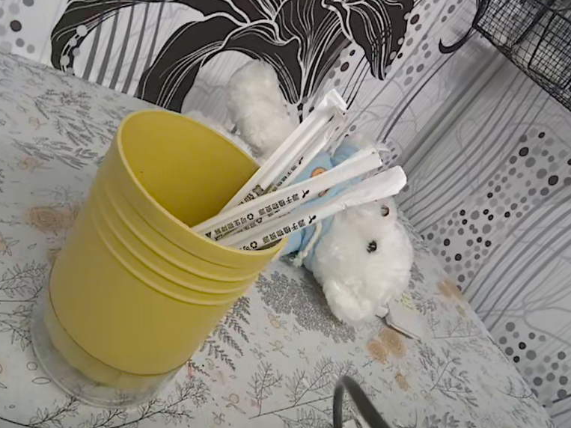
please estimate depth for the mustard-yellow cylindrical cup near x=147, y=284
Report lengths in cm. 26.8 centimetres
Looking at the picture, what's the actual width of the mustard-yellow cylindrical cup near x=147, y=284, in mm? 97 millimetres
